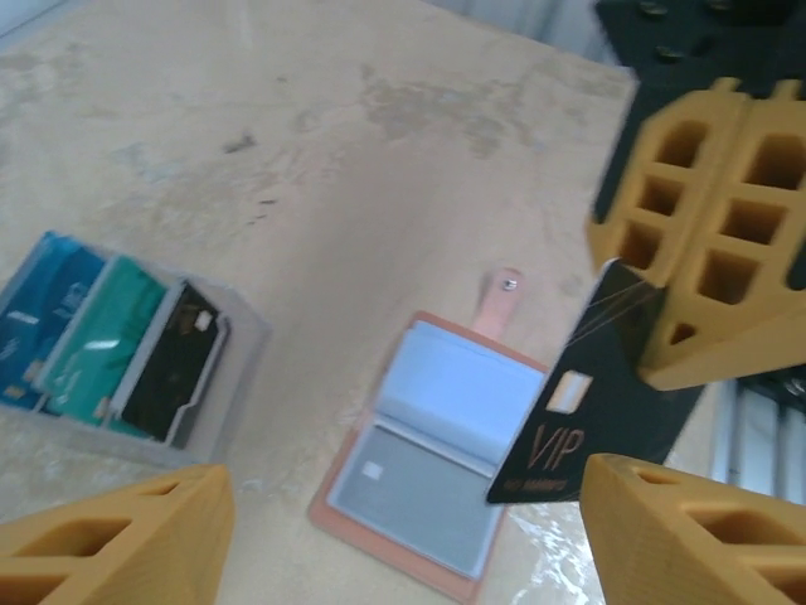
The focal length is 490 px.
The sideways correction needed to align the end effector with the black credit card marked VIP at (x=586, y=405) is 4.0 centimeters right.
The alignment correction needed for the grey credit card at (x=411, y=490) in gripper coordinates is 0.6 centimeters right and 15.8 centimeters down.
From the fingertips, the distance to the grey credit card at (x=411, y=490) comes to 21.2 centimeters.
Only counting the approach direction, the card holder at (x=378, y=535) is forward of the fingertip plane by 12.3 centimeters.
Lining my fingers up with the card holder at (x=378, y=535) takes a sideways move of 1.3 centimeters left.
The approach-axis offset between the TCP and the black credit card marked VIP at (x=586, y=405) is 1.6 centimeters.
